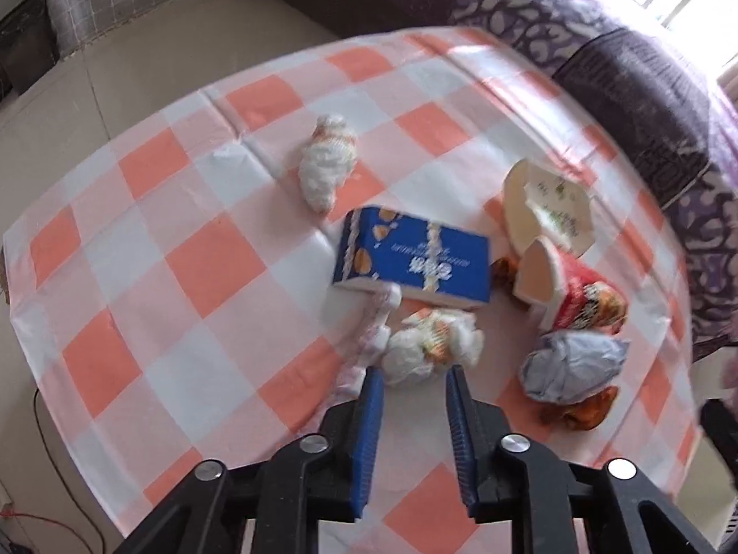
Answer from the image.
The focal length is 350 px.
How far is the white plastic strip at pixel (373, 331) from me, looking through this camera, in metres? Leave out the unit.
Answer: 0.213
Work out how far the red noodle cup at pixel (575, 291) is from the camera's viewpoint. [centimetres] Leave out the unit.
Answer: 21.1
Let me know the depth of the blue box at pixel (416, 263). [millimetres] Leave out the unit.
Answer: 228
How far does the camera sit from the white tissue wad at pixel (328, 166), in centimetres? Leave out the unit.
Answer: 22.4
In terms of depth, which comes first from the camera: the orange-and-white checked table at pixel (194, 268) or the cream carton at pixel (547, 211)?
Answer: orange-and-white checked table
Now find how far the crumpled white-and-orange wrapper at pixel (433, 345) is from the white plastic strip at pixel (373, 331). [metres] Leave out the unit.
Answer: 0.039
